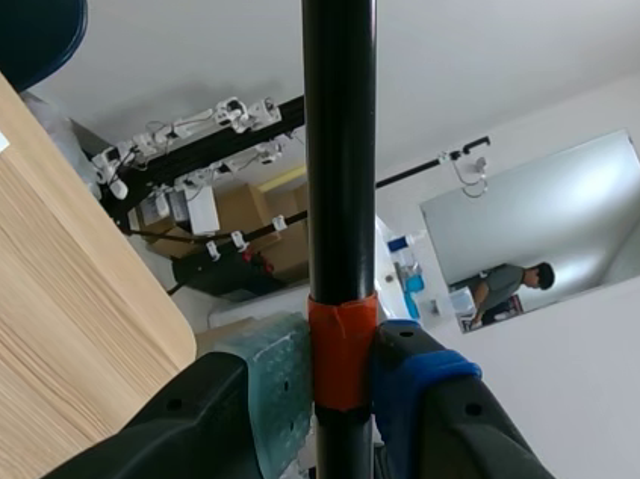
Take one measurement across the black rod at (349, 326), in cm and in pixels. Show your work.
Real span ≈ 1.3 cm
Edge pixels: (310, 326), (375, 326)
Span in the image = 375 - 310 = 65 px
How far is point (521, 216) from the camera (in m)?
2.618
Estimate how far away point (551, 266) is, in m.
2.588
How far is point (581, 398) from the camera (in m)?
2.505
